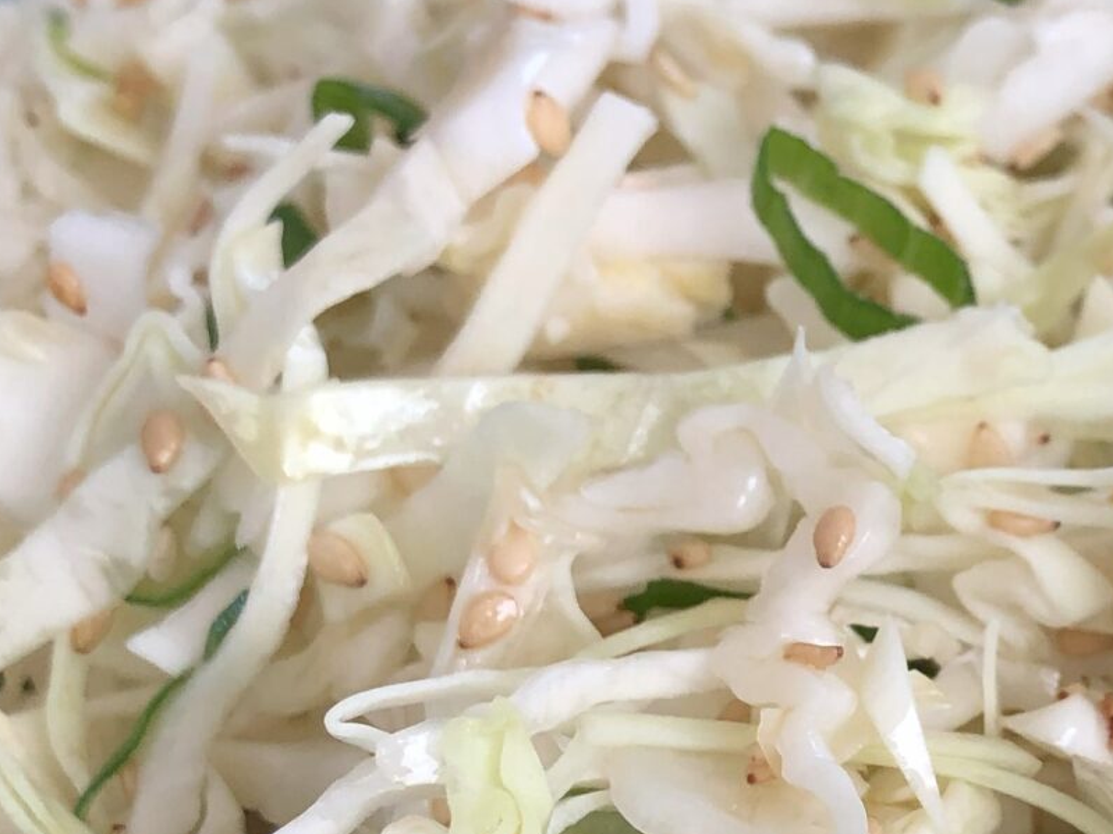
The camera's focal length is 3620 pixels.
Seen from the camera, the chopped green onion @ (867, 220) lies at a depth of 275 mm.
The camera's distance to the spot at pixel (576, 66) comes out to 282 mm.
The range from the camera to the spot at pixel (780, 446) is 255 mm.
